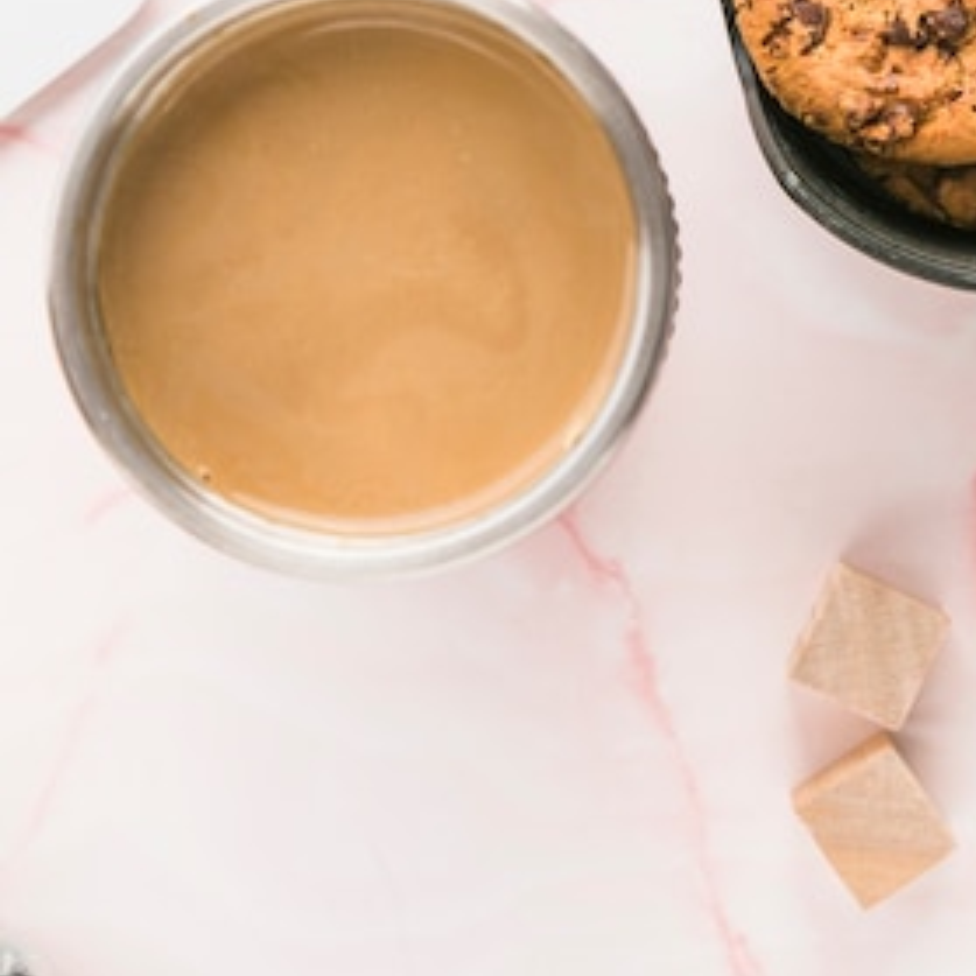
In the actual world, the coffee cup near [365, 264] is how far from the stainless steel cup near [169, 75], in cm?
Best guess: 3.6cm.
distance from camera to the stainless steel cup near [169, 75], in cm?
It's 45.0cm away.
